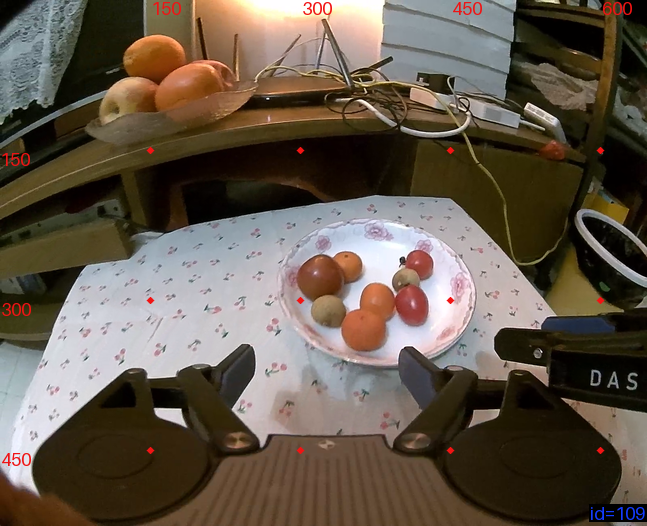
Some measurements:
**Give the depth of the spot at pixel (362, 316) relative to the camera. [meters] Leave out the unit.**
0.227

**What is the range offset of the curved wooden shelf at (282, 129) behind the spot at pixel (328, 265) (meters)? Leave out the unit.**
0.061

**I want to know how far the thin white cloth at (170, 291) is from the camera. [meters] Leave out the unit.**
0.291

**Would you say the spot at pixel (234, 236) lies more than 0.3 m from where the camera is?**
Yes.

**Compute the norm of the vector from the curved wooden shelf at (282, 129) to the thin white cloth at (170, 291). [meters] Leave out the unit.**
0.222

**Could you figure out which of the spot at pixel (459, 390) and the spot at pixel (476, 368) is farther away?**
spot at pixel (476, 368)

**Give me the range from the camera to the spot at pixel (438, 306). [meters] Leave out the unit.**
0.264

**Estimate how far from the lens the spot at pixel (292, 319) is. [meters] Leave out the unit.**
0.232

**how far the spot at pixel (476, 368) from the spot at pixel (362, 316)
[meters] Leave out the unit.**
0.110

